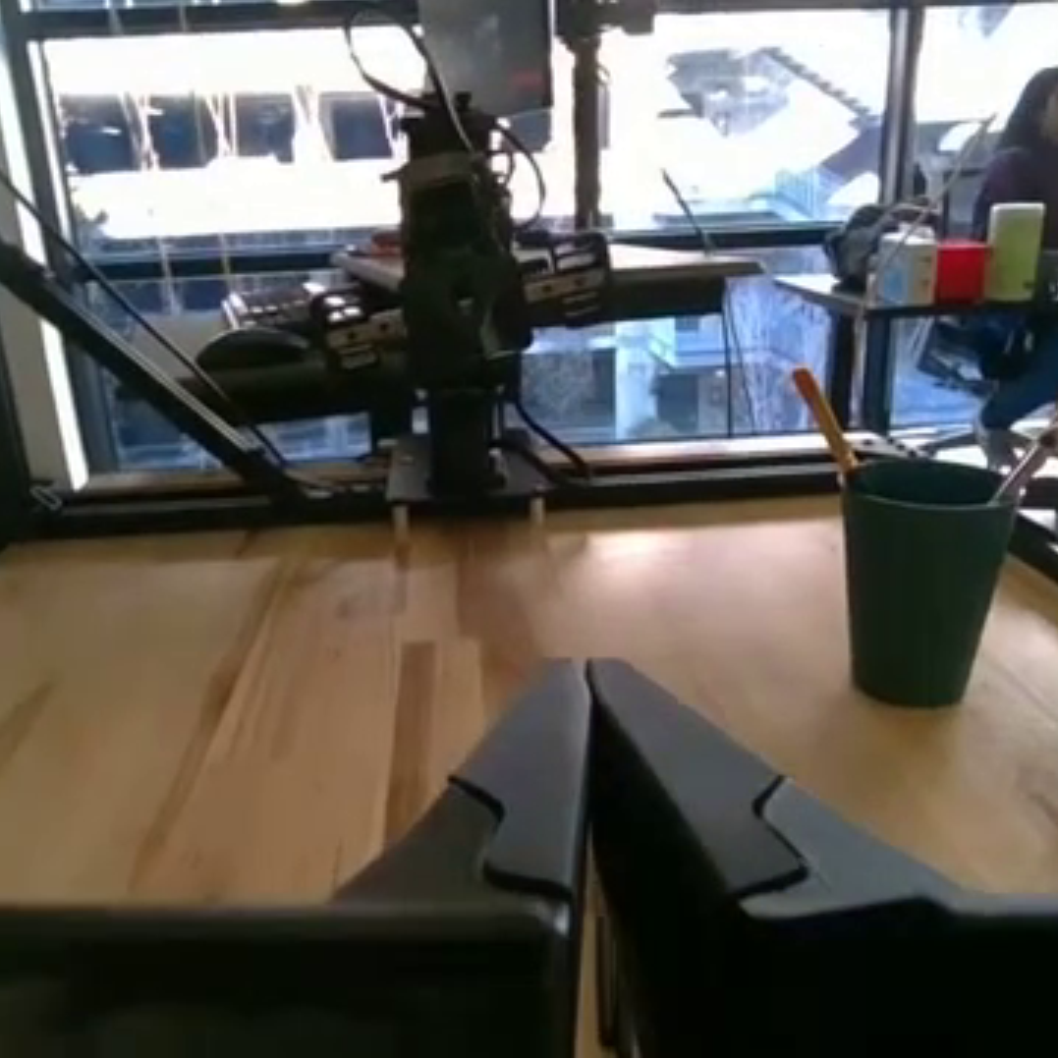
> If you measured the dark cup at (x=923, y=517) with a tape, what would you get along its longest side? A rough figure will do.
121 mm
